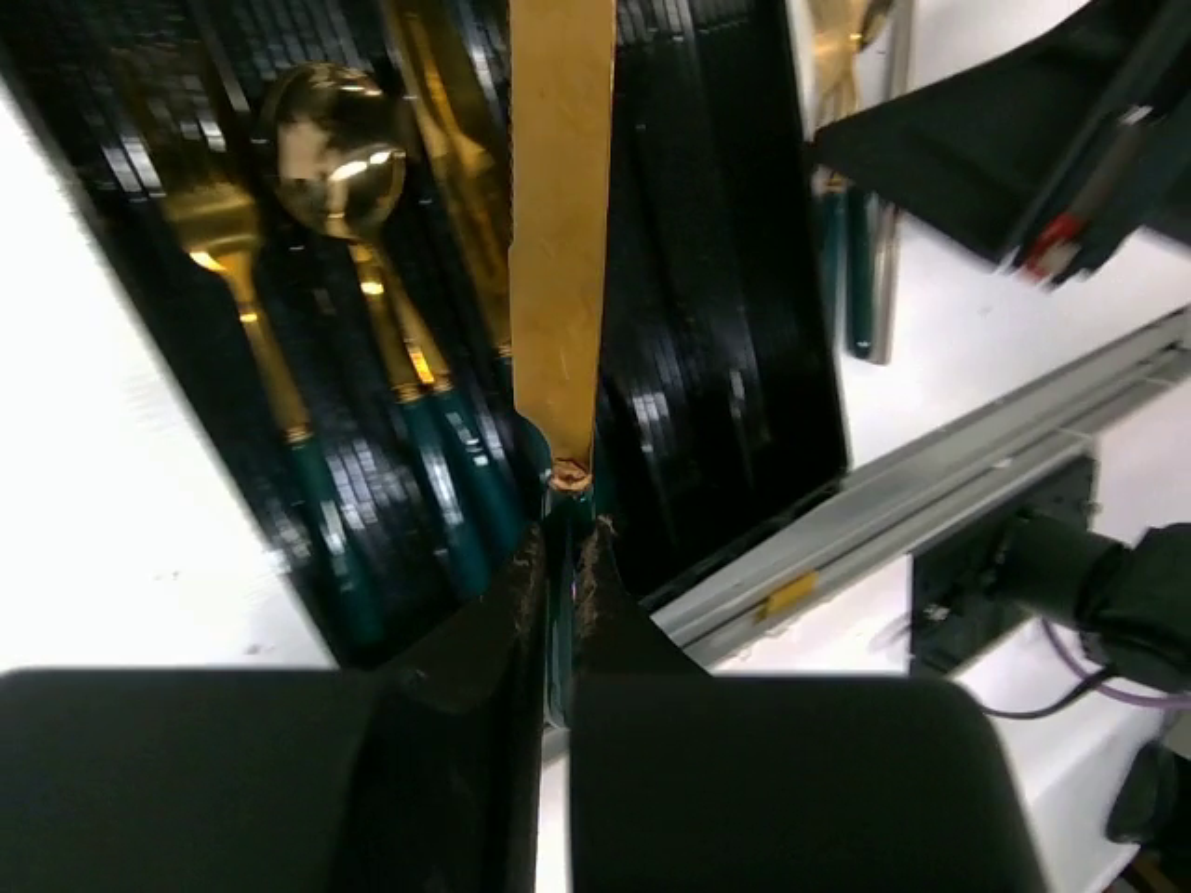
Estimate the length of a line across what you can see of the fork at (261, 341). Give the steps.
Actual size ≈ 18.8 cm
Edge pixels: (153, 46), (374, 645)
Apparent size = √((374 − 153)² + (645 − 46)²) = 638 px
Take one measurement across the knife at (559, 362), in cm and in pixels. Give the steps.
Actual size ≈ 1.4 cm
Edge pixels: (514, 362), (598, 362)
Apparent size = 598 − 514 = 84 px
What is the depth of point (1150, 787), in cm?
73.6
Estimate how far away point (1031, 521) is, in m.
0.472
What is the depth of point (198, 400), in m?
0.219
